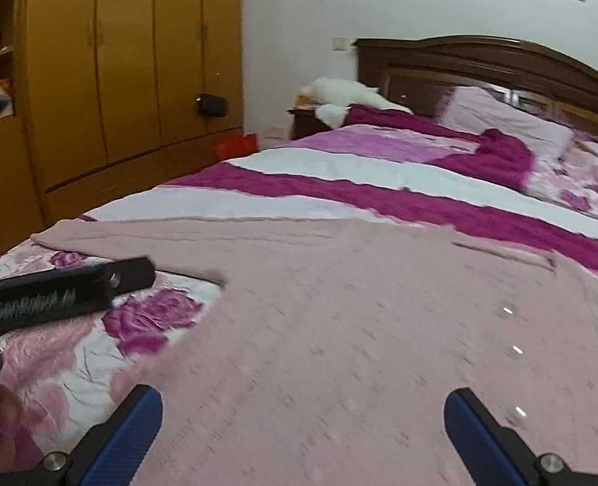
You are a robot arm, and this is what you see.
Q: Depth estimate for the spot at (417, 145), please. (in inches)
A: Around 45.8 inches.
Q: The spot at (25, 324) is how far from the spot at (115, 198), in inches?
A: Approximately 75.0 inches.
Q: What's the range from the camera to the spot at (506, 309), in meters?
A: About 0.270 meters from the camera.
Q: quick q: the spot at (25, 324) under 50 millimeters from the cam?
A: no
